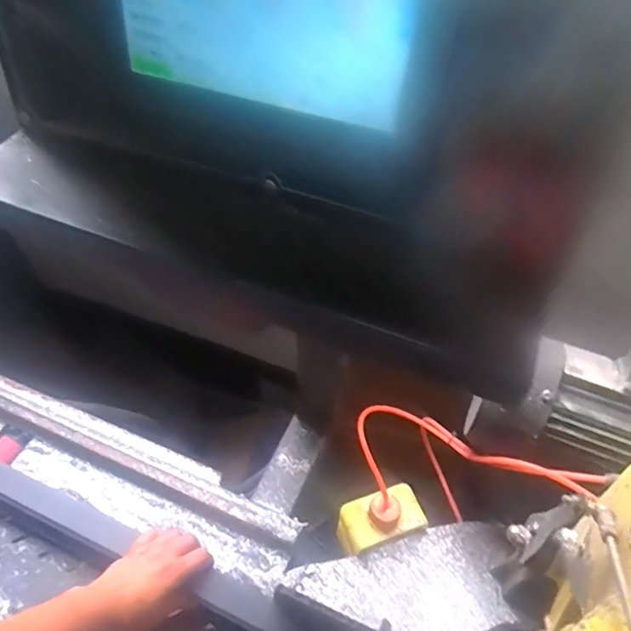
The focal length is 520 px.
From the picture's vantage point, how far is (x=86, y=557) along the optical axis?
641 mm

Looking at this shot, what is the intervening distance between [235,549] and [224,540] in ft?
0.059

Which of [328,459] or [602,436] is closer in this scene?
[602,436]

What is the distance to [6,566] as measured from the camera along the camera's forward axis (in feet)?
2.103

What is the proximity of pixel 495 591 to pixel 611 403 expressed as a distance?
25.6 centimetres

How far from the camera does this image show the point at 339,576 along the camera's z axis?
621 mm

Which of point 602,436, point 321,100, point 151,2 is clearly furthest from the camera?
point 602,436

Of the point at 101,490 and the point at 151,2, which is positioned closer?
the point at 151,2

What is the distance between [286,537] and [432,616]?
189 millimetres

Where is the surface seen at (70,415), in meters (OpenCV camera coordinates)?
(-0.360, 0.147, 0.769)

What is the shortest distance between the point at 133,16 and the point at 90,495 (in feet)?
2.028

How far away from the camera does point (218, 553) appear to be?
2.128 ft

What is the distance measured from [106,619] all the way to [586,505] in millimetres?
436

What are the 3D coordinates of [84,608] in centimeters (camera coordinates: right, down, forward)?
(-20.9, 26.6, 47.5)

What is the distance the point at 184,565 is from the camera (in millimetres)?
582

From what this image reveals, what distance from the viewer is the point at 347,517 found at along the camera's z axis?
671 millimetres

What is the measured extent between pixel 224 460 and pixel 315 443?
19.94 inches

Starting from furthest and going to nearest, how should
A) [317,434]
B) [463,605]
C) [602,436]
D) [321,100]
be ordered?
[317,434]
[463,605]
[602,436]
[321,100]

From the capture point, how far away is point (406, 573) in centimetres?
62.1

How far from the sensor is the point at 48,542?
2.161ft

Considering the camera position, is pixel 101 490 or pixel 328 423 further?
pixel 328 423

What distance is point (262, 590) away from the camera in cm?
61.2

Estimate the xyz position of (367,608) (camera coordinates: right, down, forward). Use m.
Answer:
(0.059, 0.332, 0.593)
